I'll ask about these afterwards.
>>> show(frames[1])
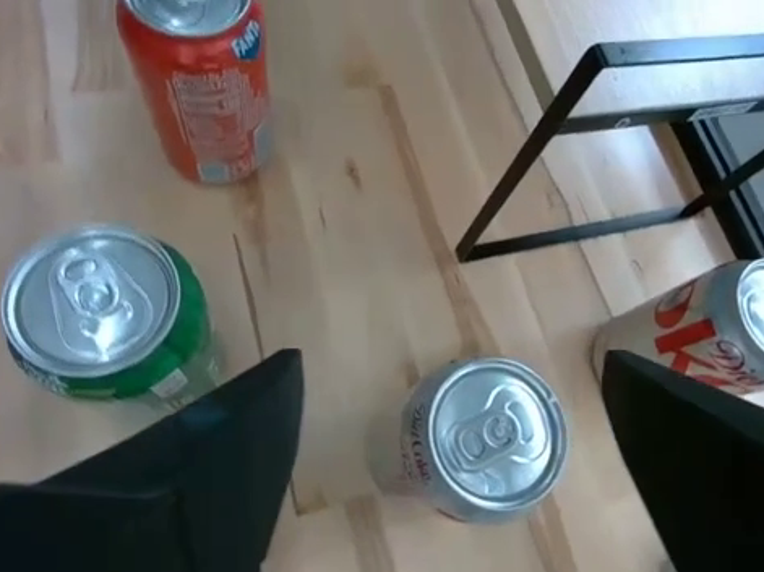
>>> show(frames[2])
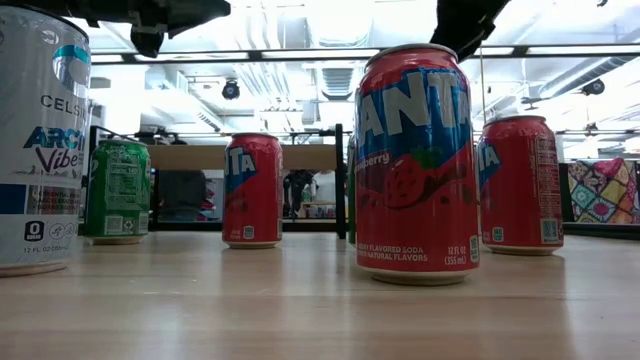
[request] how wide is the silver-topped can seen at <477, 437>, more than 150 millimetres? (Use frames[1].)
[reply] no
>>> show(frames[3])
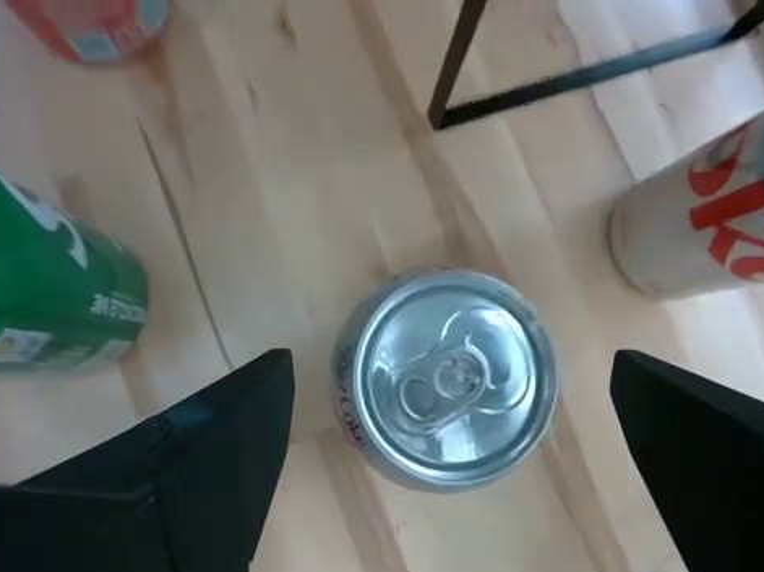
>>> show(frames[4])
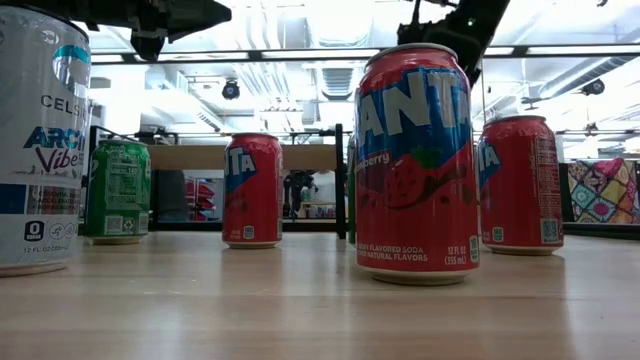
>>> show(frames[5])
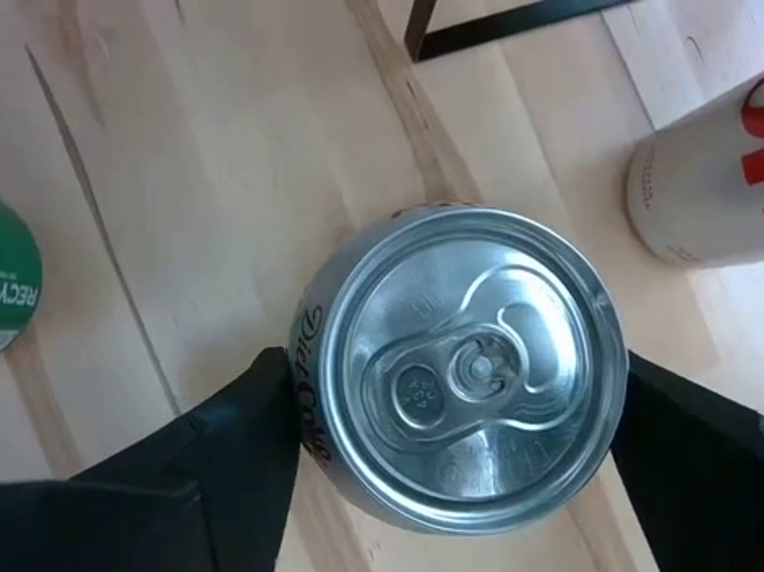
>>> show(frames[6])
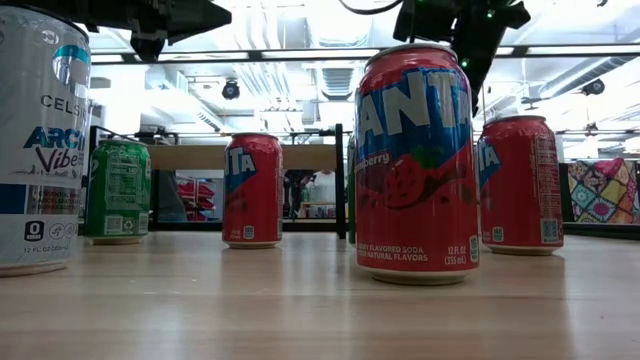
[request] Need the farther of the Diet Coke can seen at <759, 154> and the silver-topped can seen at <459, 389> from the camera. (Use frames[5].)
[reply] the Diet Coke can
